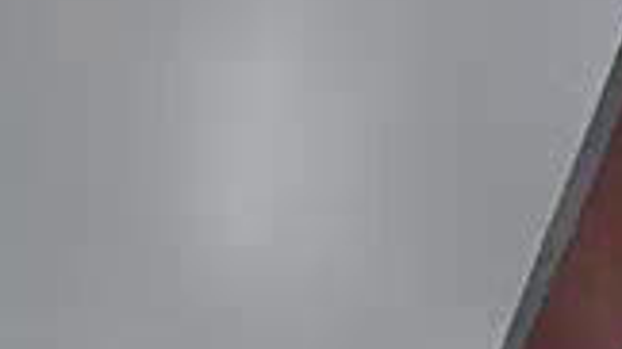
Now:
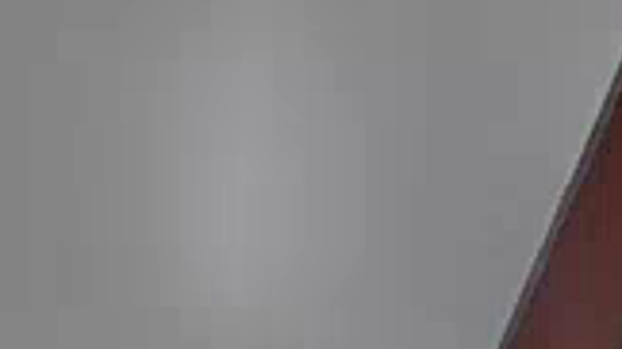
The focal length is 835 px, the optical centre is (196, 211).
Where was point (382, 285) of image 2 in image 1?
[404, 200]
